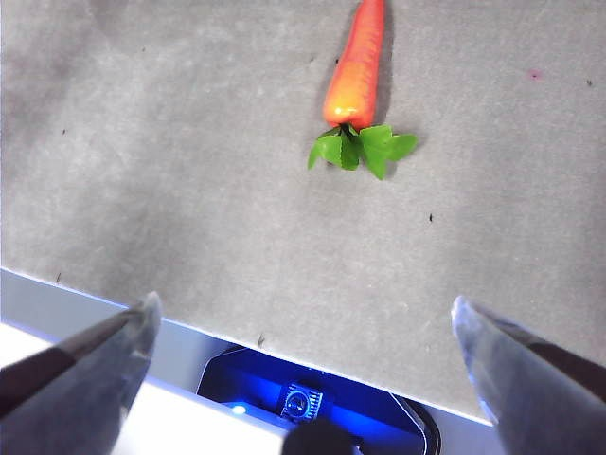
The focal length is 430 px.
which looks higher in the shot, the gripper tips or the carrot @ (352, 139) the carrot @ (352, 139)
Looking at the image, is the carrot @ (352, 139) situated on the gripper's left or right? right
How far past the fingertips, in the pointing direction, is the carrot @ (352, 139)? about 20.9 cm
